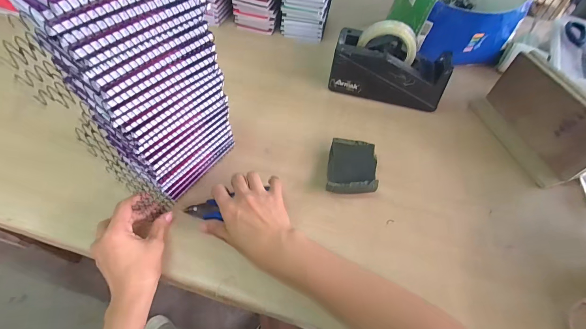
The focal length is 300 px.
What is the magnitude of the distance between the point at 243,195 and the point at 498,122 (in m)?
0.479

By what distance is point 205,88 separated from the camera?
36.4 centimetres

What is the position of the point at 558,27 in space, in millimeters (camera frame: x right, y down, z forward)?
(566, -291, 646)

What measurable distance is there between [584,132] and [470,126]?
15.2 cm

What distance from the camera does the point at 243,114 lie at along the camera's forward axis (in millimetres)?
522

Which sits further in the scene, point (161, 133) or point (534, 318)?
point (534, 318)

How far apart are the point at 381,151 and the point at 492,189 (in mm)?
180

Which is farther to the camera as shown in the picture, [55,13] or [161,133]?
[161,133]

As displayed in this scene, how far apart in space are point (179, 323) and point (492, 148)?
124.5cm

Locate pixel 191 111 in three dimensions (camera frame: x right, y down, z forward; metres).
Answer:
(-0.123, -0.064, 0.368)

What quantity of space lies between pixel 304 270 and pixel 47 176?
479 millimetres

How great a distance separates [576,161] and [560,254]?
14.2 centimetres

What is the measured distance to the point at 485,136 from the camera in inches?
21.06

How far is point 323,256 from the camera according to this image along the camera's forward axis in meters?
0.340

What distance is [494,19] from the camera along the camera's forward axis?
0.536m

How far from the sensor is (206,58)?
0.333 m

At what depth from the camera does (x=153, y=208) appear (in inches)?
15.59

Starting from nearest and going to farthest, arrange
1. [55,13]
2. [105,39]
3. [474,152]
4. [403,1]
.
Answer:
[55,13] → [105,39] → [474,152] → [403,1]

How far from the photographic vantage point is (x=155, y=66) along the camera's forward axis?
296 millimetres

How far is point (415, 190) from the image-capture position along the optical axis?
0.469m

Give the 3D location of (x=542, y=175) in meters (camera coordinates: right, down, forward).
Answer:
(0.403, 0.018, 0.490)

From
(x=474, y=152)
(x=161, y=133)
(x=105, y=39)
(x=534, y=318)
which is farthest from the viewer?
(x=474, y=152)

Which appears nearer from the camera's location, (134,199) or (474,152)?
(134,199)
